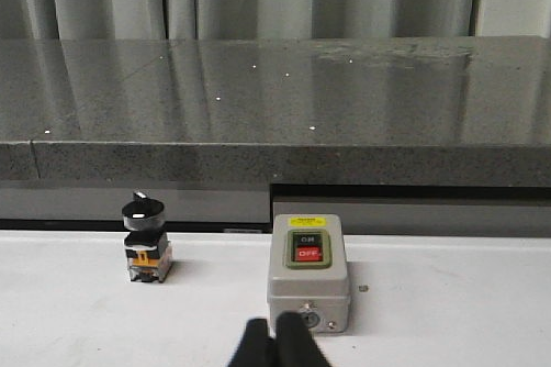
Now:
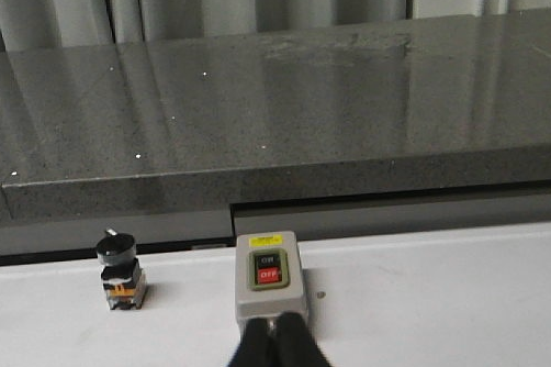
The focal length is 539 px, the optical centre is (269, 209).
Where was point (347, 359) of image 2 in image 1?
[391, 357]
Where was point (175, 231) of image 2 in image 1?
[208, 210]
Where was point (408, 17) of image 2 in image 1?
[471, 35]
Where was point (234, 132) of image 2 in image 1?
[281, 114]
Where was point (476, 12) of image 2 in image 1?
[545, 35]
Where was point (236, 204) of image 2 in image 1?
[277, 185]
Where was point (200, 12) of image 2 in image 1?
[255, 15]
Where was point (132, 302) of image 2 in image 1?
[154, 275]
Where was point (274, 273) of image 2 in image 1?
[315, 252]
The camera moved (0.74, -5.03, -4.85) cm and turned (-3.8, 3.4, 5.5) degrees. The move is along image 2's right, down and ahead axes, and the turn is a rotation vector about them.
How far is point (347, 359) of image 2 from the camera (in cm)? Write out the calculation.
Same point in image 1: (391, 357)
Lens distortion: small
With the camera's turn undone = (391, 357) rotated by (3.8, -3.4, -5.5) degrees = (368, 307)
Disparity in y = 307 - 359 = -52 px
Pixels from centre = 307 - 209 = 98 px
Depth = (focal length * move down - pixels from centre * move ahead) / disparity = (539 * (-5.03) - 98 * (-4.85)) / (-52) = (-2711.17 - (-475.3)) / (-52) = -2235.87 / (-52) = 43.0 cm
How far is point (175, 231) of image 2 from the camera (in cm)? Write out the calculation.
Same point in image 1: (208, 210)
Lens distortion: small
With the camera's turn undone = (208, 210) rotated by (3.8, -3.4, -5.5) degrees = (174, 182)
Disparity in y = 182 - 231 = -49 px
Pixels from centre = 182 - 209 = -27 px
Depth = (focal length * move down - pixels from centre * move ahead) / disparity = (539 * (-5.03) - (-27) * (-4.85)) / (-49) = (-2711.17 - 130.95) / (-49) = -2842.12 / (-49) = 58.0 cm
